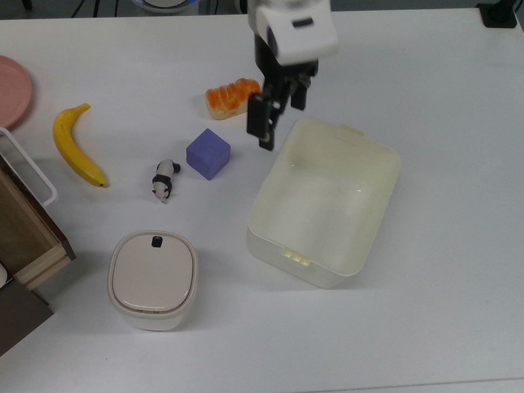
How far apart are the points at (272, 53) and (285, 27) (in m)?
0.062
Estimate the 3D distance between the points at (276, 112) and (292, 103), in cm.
10.4
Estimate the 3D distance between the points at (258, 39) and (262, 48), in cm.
1.2
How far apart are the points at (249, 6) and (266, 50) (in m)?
0.053
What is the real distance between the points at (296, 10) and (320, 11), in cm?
2.6
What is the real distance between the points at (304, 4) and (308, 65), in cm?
8.9
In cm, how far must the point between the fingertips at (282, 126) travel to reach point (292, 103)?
4.5
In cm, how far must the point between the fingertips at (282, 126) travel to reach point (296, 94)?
5.0
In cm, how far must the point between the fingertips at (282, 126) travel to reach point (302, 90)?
5.7
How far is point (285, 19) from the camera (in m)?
0.504
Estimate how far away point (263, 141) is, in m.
0.652
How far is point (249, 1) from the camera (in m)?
0.533
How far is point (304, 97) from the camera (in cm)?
69.3
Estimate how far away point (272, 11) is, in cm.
50.9
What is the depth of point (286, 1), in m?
0.502
